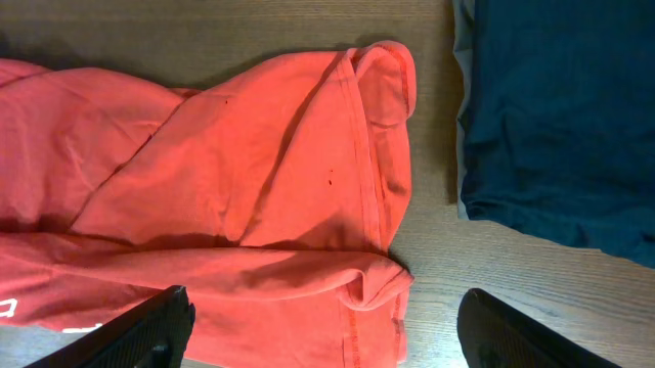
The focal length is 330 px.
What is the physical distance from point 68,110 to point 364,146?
0.986 ft

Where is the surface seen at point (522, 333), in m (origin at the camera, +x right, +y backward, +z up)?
(0.040, -0.067, -0.031)

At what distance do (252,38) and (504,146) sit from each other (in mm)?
256

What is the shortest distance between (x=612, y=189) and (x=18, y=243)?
0.537 metres

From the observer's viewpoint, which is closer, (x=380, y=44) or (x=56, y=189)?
(x=380, y=44)

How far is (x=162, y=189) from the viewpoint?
1.098 feet

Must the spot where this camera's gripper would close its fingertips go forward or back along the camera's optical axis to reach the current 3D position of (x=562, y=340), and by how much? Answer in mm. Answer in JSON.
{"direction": "back", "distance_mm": 31}

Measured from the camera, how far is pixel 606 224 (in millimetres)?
241

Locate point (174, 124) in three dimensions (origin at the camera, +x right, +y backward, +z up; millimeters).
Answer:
(-147, -324, 58)

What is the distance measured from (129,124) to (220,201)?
0.395 feet

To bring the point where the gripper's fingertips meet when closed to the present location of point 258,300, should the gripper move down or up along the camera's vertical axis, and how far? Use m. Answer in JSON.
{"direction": "down", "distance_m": 0.074}

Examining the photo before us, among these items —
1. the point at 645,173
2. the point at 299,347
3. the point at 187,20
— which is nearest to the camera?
the point at 645,173

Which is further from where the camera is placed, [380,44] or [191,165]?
[191,165]

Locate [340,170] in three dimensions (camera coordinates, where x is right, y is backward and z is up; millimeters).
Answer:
(15, -309, 12)

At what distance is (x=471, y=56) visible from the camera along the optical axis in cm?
28.1

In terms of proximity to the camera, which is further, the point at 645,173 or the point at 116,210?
the point at 116,210

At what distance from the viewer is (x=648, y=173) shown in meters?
0.243

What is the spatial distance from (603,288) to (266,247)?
316mm

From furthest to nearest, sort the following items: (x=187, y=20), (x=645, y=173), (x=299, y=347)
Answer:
1. (x=187, y=20)
2. (x=299, y=347)
3. (x=645, y=173)

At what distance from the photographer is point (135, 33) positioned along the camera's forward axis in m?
0.351

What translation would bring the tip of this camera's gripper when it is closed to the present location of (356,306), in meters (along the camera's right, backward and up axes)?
(0.028, -0.190, -0.071)

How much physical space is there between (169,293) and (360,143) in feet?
0.780

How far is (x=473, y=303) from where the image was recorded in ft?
0.288

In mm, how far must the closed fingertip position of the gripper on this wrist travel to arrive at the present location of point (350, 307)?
210

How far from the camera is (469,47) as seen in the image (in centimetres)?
28.6

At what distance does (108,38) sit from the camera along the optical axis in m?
0.355

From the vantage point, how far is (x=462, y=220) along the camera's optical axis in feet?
1.039
